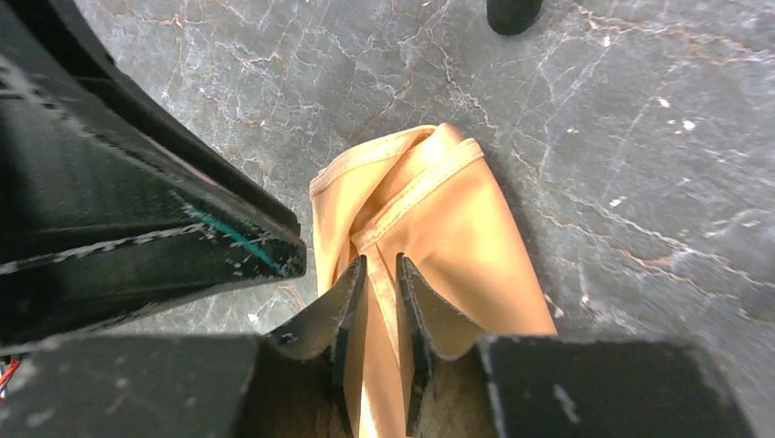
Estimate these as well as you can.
Is the gripper lined up with the napkin at (448,220) to within 4.4 centimetres? Return JSON.

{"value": true}

How much approach distance remains between the fingertips and the napkin at (448,220)? (in centimetres) Return JSON.

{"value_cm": 1.5}

